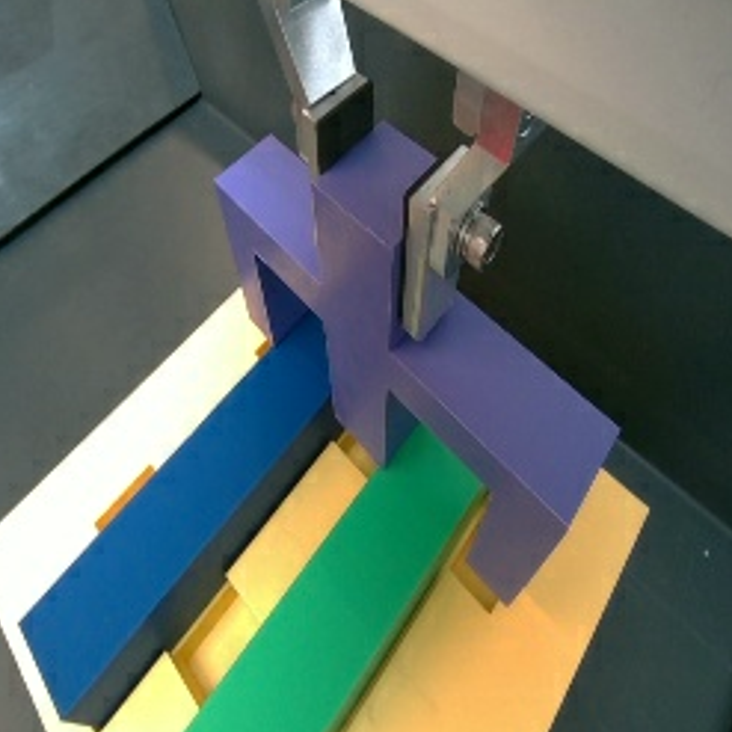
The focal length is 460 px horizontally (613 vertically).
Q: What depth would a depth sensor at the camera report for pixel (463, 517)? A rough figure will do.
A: 19 centimeters
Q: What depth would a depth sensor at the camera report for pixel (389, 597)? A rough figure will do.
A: 18 centimeters
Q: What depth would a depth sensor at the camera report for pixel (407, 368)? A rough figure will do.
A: 14 centimeters
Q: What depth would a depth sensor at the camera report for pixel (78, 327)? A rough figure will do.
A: 34 centimeters
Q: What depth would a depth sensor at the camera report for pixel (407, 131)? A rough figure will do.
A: 32 centimeters
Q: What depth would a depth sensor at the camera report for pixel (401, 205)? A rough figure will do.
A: 13 centimeters
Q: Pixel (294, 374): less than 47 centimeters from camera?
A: yes
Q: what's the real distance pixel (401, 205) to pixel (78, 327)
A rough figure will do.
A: 31 centimeters
